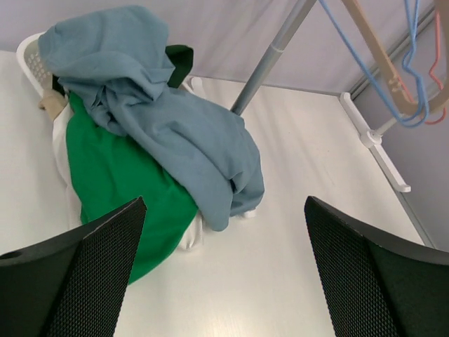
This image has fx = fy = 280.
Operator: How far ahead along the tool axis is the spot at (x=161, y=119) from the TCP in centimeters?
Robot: About 21.0 cm
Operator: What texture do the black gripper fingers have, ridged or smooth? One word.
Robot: ridged
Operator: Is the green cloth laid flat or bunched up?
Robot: bunched up
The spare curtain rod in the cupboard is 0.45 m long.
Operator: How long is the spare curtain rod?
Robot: 0.45 m
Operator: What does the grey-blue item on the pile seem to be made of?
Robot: fabric
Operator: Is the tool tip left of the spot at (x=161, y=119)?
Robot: No
